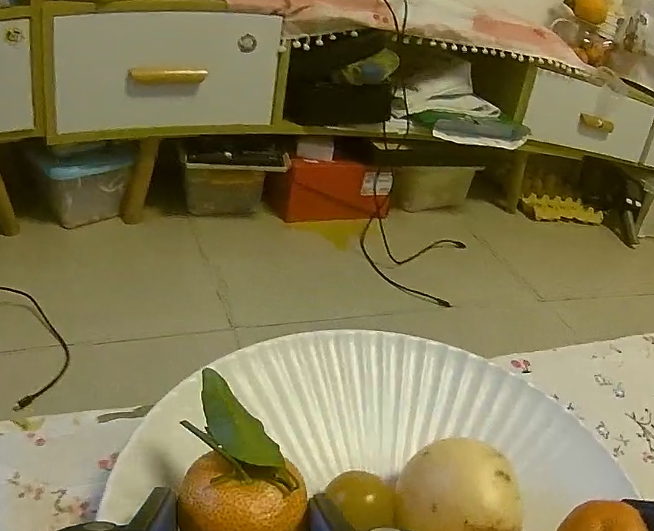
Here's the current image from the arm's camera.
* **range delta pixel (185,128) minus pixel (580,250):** -0.38 meters
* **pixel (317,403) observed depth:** 0.23 meters
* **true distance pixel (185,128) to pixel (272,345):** 0.76 meters
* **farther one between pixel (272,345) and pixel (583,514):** Pixel (272,345)
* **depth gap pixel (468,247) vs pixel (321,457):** 0.94 meters
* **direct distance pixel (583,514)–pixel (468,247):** 1.01 meters
